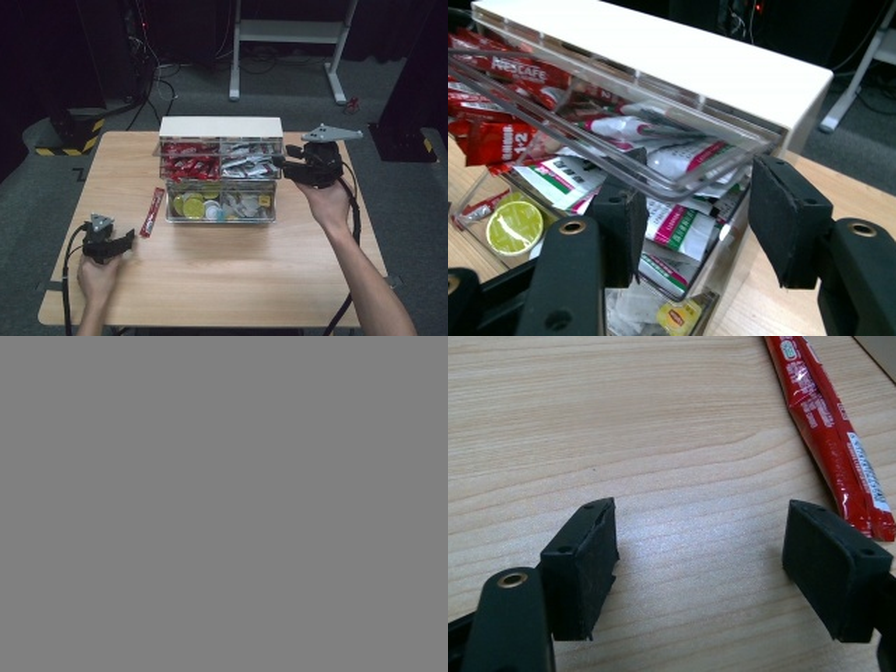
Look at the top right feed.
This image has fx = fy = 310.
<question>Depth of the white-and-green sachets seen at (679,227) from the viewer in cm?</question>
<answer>16.0 cm.</answer>
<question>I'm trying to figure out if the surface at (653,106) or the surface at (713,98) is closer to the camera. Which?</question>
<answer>The surface at (713,98).</answer>
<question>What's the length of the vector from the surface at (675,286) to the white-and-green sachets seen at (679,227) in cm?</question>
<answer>3.0 cm.</answer>
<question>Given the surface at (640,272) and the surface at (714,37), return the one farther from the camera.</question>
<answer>The surface at (714,37).</answer>
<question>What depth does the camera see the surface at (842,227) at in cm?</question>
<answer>6.8 cm.</answer>
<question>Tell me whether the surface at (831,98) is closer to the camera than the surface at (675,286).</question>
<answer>Nope.</answer>
